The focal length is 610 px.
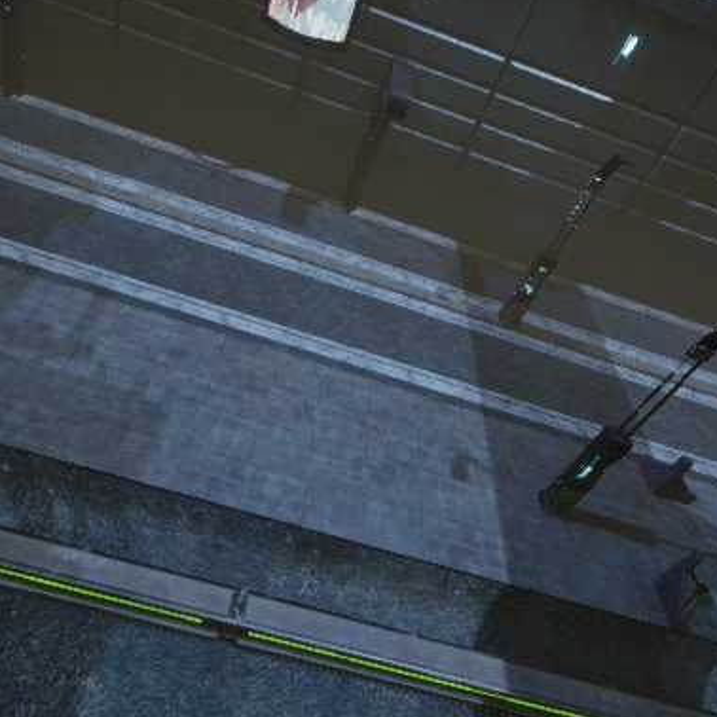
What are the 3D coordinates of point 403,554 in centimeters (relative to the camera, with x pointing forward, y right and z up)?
(1159, 83, -384)

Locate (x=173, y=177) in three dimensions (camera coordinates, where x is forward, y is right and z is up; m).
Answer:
(19.93, -6.12, 5.83)

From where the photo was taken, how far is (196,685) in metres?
9.34

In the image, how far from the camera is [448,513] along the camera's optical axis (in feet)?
42.2

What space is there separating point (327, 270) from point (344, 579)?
10180 millimetres

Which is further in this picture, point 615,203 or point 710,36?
point 615,203

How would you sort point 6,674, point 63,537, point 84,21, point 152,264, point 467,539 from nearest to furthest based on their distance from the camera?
point 6,674 → point 63,537 → point 467,539 → point 152,264 → point 84,21

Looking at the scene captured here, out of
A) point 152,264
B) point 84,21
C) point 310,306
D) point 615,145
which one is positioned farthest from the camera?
point 615,145

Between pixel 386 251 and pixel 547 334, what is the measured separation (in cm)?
594

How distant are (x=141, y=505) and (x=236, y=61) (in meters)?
15.4

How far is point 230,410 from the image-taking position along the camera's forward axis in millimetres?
12861

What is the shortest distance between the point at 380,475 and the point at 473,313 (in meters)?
8.43

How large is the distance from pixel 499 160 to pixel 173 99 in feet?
37.1

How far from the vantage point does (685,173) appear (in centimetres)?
2198

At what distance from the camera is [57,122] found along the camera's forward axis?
65.9 ft

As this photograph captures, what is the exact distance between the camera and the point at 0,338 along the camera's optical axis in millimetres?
12084

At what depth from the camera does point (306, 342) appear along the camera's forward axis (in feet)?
51.4

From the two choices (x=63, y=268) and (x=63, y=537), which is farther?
(x=63, y=268)

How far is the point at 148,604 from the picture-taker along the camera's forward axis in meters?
9.42

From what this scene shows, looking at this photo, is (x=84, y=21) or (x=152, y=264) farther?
(x=84, y=21)

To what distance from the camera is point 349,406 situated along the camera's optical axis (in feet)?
47.1

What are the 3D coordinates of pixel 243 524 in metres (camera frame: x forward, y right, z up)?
(11.10, -2.20, -3.17)

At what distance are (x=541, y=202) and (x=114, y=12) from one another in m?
15.4
